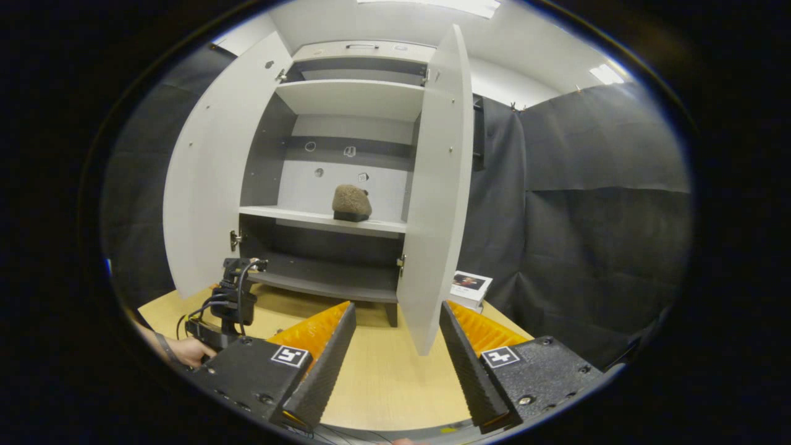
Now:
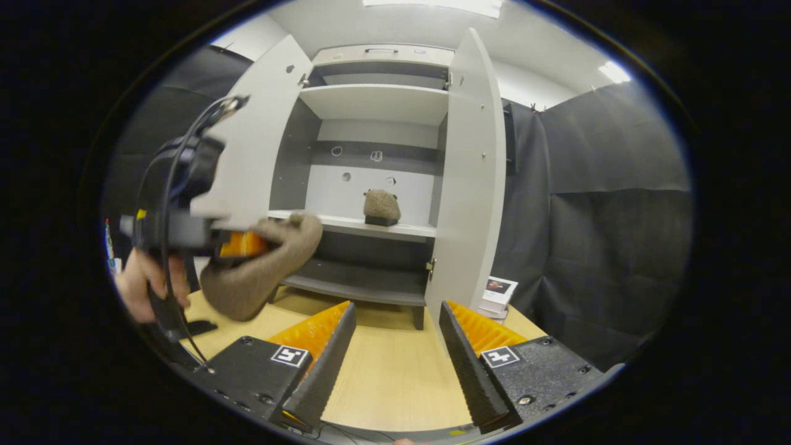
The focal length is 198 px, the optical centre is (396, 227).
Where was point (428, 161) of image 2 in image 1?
[402, 156]
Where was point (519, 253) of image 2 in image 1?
[494, 249]
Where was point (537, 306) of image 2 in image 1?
[515, 303]
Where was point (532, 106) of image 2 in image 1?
[512, 105]
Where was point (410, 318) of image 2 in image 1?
[383, 315]
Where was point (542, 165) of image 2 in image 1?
[519, 162]
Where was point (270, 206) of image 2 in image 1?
[242, 202]
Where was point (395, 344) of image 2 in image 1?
[369, 341]
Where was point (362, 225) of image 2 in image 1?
[331, 220]
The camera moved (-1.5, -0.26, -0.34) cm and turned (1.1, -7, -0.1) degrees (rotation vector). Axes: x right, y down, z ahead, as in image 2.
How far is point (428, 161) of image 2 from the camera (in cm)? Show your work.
In image 1: (402, 156)
Lens distortion: too large to triangulate
Estimated depth: about 69.8 cm
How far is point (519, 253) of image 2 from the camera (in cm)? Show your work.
In image 1: (494, 249)
Lens distortion: too large to triangulate
Estimated depth: about 97.8 cm
